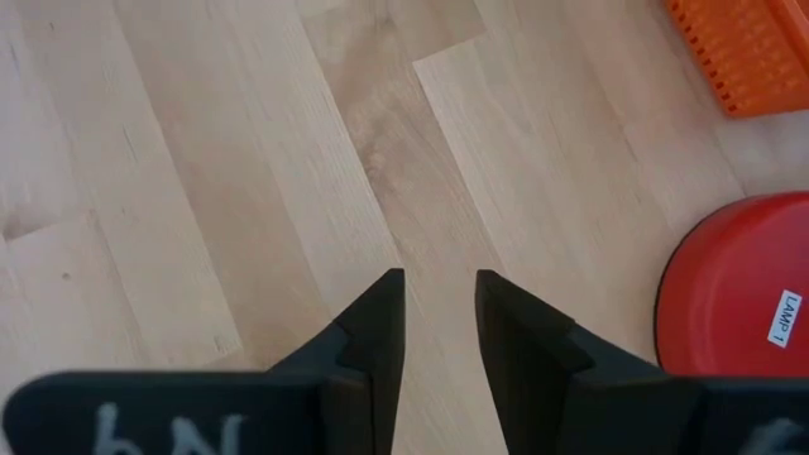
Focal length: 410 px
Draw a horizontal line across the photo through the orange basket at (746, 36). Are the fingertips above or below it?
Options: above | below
below
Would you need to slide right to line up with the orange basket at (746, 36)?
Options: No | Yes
Yes
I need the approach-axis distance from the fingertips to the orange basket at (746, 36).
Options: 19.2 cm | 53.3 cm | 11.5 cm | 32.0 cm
11.5 cm
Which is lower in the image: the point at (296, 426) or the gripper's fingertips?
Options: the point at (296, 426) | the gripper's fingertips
the point at (296, 426)
